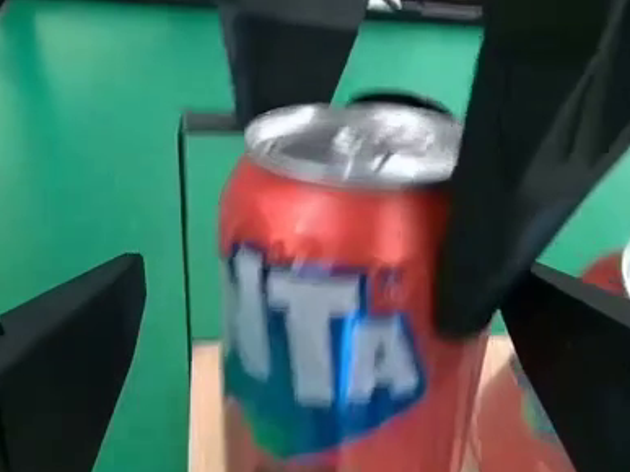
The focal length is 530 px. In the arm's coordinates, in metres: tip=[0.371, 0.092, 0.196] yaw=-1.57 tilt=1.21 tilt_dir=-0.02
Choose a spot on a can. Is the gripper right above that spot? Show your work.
Can: pixel (352, 386)
Where the gripper would land: (328, 277)
Error right in the image: about 0.004 m
Error up in the image: about -0.019 m
Image right, in the arm's axes = (cos(yaw), sin(yaw)) = (cos(-1.57), sin(-1.57)) = (0.001, -1.000)
Image up, in the arm's axes = (-sin(yaw), cos(yaw)) = (1.000, 0.001)
Move = error right * image right + error up * image up = 0.004 * (0.001, -1.000) + (-0.019) * (1.000, 0.001) = (-0.019, -0.004) m
Target = tip + move = (0.371, 0.092) + (-0.019, -0.004) = (0.352, 0.088) m
Distance to move = sqrt((-0.019)^2 + (-0.004)^2) = 0.019 m
Lined up (within 0.02 m)? 0.019 < 0.02, so yes
